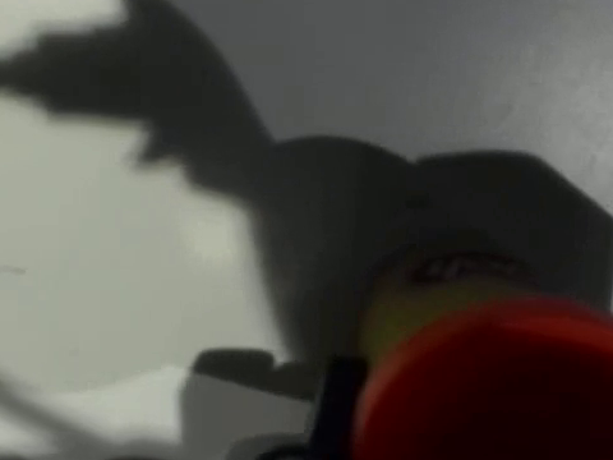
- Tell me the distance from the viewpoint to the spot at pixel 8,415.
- The range from the camera to the spot at pixel 8,415 is 18.5cm.
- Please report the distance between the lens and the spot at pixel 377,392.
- In camera coordinates, the spot at pixel 377,392 has a depth of 12.9cm.
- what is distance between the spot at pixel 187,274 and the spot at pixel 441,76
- A string stretched from the spot at pixel 187,274 to the spot at pixel 441,76 would measure 5.9cm.
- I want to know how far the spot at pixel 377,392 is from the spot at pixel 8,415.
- The spot at pixel 377,392 and the spot at pixel 8,415 sit about 9.0cm from each other.
